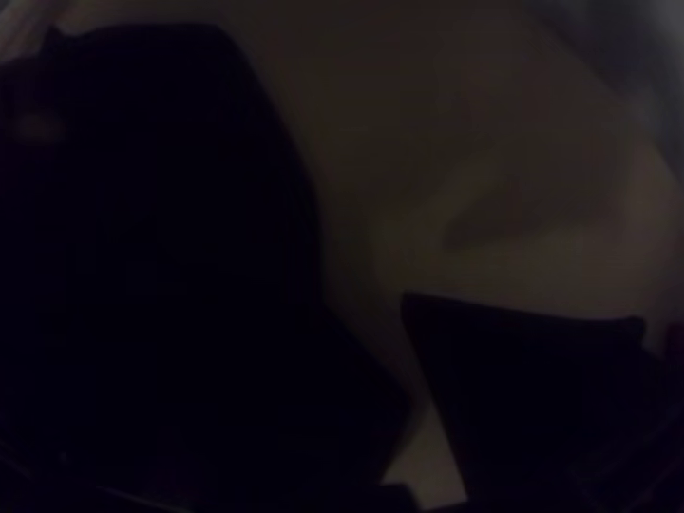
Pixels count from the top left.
- depth at the dark cloth @ x=119, y=190: 0.129 meters.
- 3D distance between the spot at pixel x=31, y=158 and the dark cloth @ x=119, y=190: 0.090 meters.
- camera range to the spot at pixel x=542, y=301: 0.147 meters.
- direct distance the spot at pixel x=567, y=301–the spot at pixel x=274, y=91: 0.198 meters.
- the spot at pixel x=507, y=253 depth: 0.150 meters.
